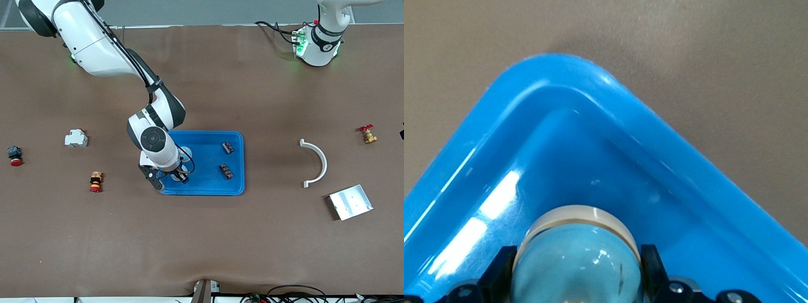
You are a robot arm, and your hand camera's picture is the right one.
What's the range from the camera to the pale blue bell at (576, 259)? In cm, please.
11.6 cm or so.
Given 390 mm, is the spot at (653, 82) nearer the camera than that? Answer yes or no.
Yes.
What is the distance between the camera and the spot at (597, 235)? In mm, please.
Its depth is about 124 mm.
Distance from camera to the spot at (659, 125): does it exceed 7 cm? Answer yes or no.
Yes.
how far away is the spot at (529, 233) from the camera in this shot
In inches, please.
Roughly 5.4 in from the viewpoint.
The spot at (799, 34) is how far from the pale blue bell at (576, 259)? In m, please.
Approximately 0.152 m.
